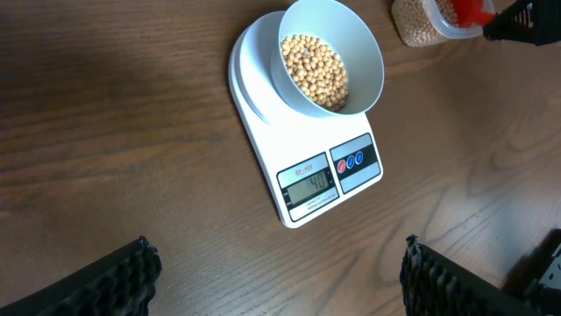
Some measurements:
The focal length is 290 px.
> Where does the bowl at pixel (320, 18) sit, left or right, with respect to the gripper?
Right.
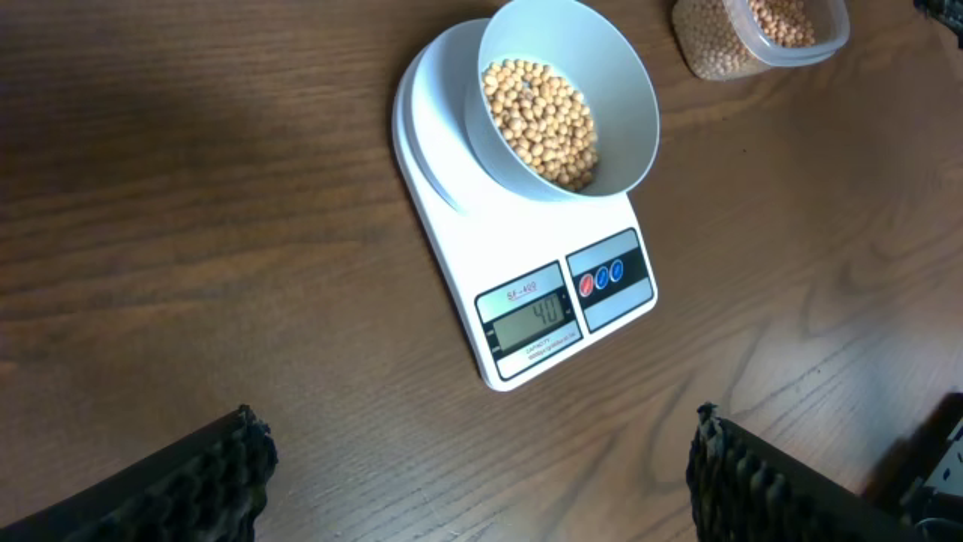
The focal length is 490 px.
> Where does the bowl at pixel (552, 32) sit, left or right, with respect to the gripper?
Right.
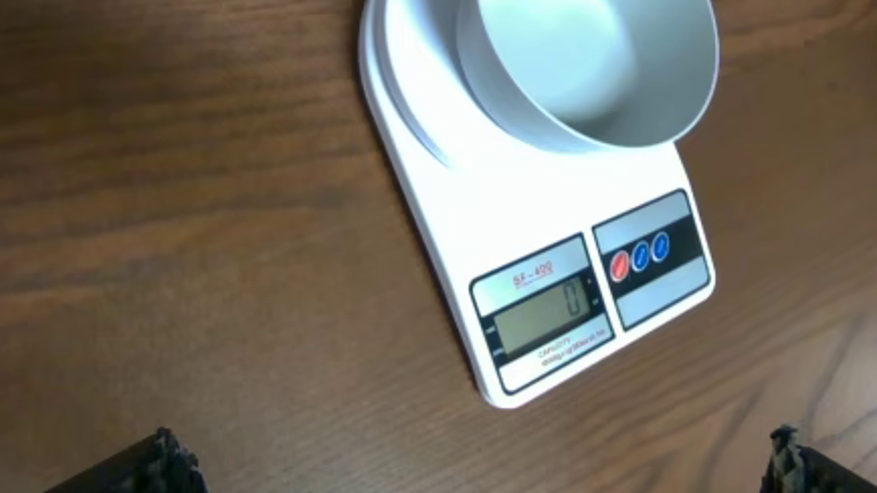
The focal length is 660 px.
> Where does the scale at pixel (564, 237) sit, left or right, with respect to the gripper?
Right.
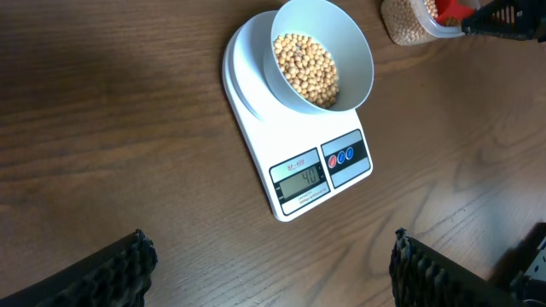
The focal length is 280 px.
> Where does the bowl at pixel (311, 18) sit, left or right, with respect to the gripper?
Right.
